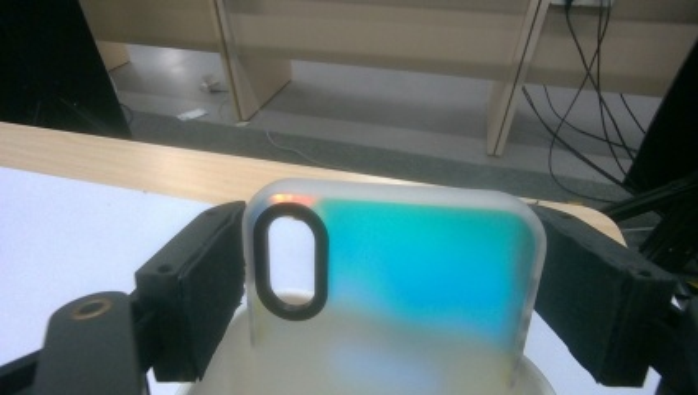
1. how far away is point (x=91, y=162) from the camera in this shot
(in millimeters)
It's about 382 millimeters away.
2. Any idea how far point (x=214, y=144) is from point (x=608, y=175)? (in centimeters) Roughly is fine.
Roughly 165 centimeters.
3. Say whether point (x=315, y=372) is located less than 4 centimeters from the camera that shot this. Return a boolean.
False
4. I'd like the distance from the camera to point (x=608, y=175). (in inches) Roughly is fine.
Estimated at 56 inches.
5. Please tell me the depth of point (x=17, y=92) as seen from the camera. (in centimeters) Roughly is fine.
The camera is 119 centimeters from point (x=17, y=92).
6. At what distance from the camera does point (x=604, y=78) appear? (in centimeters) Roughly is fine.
Its depth is about 124 centimeters.
